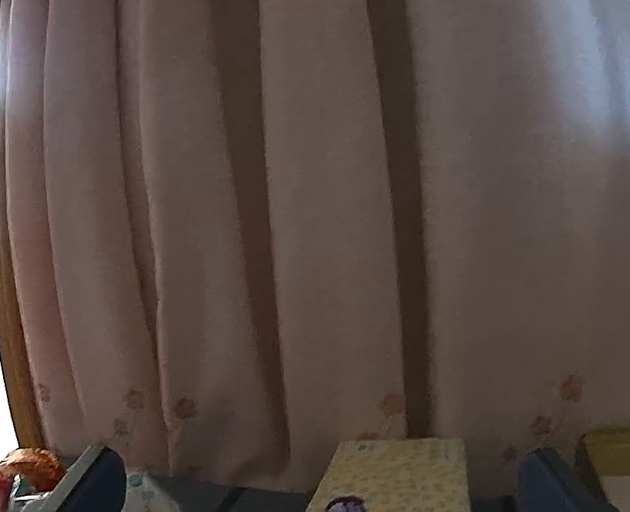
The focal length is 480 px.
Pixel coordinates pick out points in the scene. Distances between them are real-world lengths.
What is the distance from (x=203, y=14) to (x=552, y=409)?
0.390 metres

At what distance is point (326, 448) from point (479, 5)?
1.122 feet

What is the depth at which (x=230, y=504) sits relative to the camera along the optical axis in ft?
1.060

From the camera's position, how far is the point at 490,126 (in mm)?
290

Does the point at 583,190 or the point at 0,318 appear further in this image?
the point at 0,318

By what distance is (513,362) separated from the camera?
0.997 feet

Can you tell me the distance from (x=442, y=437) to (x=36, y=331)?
358 millimetres

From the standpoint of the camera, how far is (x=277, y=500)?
0.327m

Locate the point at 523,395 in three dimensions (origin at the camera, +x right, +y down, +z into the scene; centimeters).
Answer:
(14.9, 9.6, 30.5)

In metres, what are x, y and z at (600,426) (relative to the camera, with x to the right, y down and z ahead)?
(0.214, 0.121, 0.291)

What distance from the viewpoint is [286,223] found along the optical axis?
0.323m

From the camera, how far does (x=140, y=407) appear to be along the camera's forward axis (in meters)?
0.374

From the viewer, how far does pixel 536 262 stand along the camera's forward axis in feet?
0.956

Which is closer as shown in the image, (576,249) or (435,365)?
(576,249)

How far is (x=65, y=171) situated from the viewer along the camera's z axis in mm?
346

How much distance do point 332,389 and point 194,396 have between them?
0.109m

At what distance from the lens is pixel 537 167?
28.3 cm

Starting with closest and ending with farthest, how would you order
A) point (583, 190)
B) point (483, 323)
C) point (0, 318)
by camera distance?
point (583, 190) < point (483, 323) < point (0, 318)

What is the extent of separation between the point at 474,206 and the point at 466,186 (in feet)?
0.045

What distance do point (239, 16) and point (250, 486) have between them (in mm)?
379

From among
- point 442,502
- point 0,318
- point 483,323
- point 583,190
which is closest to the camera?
point 442,502

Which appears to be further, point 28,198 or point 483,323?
point 28,198

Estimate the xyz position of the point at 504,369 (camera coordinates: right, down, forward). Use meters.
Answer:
(0.133, 0.077, 0.307)
